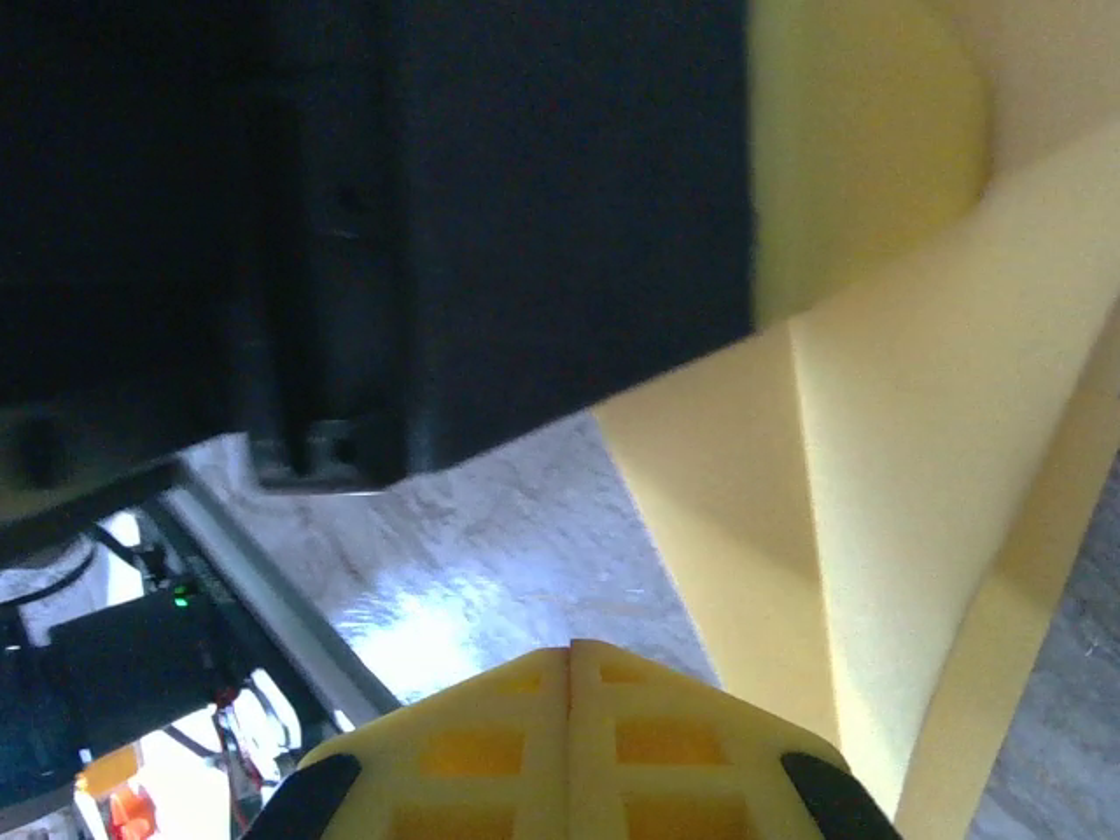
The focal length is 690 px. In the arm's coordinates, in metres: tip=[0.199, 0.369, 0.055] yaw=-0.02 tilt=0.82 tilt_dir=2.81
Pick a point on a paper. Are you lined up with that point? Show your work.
Paper: at (910, 455)
Going straight down, the gripper lands at: (727, 585)
Offset right in the image ≈ 0.028 m
Offset up in the image ≈ 0.029 m
Image right, in the arm's axes = (cos(yaw), sin(yaw)) = (cos(-0.02), sin(-0.02)) = (1.000, -0.020)
Image up, in the arm's axes = (-sin(yaw), cos(yaw)) = (0.020, 1.000)
Move = offset right × image right + offset up × image up = 0.028 × (1.000, -0.020) + 0.029 × (0.020, 1.000) = (0.029, 0.028) m
Goal = tip + move = (0.199, 0.369) + (0.029, 0.028) = (0.228, 0.397) m
Distance to move = √(0.029² + 0.028²) = 0.040 m
Lined up (within 0.02 m)? 0.040 ≥ 0.02, so no
